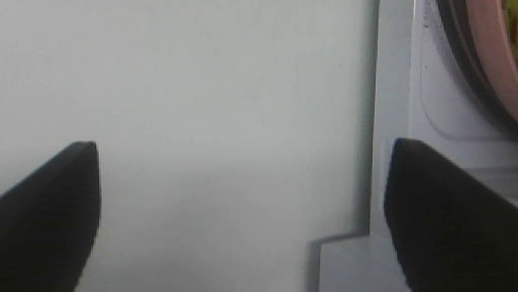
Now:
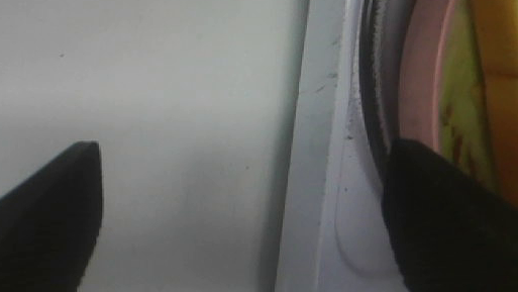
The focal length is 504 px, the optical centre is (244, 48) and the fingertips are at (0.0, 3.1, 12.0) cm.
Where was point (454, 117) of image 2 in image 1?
[510, 1]
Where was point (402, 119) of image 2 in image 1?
[469, 9]
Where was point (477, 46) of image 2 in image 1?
out of view
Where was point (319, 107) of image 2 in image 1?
[400, 5]
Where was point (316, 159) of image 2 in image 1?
[400, 45]
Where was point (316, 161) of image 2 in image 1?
[400, 46]
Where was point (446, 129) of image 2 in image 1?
[504, 12]
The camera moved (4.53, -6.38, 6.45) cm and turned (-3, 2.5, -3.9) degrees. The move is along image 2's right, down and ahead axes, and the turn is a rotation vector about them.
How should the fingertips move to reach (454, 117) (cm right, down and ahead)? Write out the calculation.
In image 1: (510, 1)
Lens distortion: small
Without the rotation = (510, 1) rotated by (3, -2.5, 3.9) degrees = (487, -7)
Parallax in y = -7 - 117 = -124 px
Pixels from centre = -7 - 48 = -55 px
Depth = (focal length * move down - pixels from centre * move ahead) / parallax = (504 * (-6.38) - (-55) * 6.45) / (-124) = (-3215.52 - (-354.75)) / (-124) = -2860.77 / (-124) = 23.1 cm
Right of the camera = (x - centre x) * depth / focal length = (454 - 244) * 23.1 / 504 = 9.6 cm
Down from the camera = (y - centre y) * depth / focal length = (117 - 48) * 23.1 / 504 = 3.2 cm
Offset = (right, down, depth) - fingertips = (9.6, 3.2, 23.1) - (0.0, 3.1, 12.0) = (9.6, 0.1, 11.1) cm
Would closing now pinch that exact spot? no
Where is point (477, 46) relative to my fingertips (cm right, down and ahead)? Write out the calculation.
In image 1: out of view, so can't triangulate
Depth ≈ 22.8 cm
Right of the camera = (x - centre x) * depth / focal length = (477 - 244) * 22.8 / 504 = 10.5 cm
Down from the camera = (y - centre y) * depth / focal length = (46 - 48) * 22.8 / 504 = -0.1 cm
Offset = (right, down, depth) - fingertips = (10.5, -0.1, 22.8) - (0.0, 3.1, 12.0) = (10.5, -3.2, 10.8) cm
Would closing now pinch that exact spot? no
